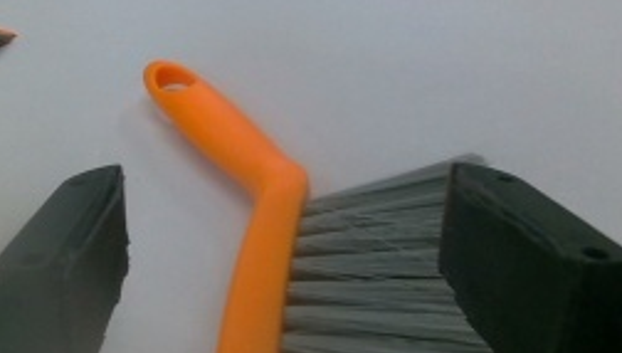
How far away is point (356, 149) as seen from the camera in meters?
0.214

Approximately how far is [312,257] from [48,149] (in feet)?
0.424

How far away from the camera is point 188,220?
18.7 cm

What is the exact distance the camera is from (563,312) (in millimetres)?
73

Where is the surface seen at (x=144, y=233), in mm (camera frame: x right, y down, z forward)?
(-59, 20, 183)

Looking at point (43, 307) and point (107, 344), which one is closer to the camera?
point (43, 307)

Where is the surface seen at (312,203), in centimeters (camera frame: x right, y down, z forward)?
(0.0, 1.0, 19.2)

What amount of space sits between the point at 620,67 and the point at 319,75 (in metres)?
0.128

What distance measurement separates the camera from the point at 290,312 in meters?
0.158

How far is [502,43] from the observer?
0.880 ft

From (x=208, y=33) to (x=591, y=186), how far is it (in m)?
0.196

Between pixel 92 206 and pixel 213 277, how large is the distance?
9.3cm

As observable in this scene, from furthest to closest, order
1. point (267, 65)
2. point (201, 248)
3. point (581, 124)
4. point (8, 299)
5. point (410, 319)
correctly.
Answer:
point (267, 65) → point (581, 124) → point (201, 248) → point (410, 319) → point (8, 299)

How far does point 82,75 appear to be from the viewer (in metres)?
0.265

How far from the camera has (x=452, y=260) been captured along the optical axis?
99 millimetres

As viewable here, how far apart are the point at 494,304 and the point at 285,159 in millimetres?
122

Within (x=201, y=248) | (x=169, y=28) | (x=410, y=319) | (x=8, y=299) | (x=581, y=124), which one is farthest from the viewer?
(x=169, y=28)

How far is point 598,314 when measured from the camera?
0.239 feet

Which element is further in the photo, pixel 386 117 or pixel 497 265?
pixel 386 117

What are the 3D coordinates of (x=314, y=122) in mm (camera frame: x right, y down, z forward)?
(1, -23, 227)

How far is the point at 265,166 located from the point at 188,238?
3.8cm

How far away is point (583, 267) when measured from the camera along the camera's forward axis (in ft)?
0.233

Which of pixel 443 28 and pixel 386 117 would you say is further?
pixel 443 28
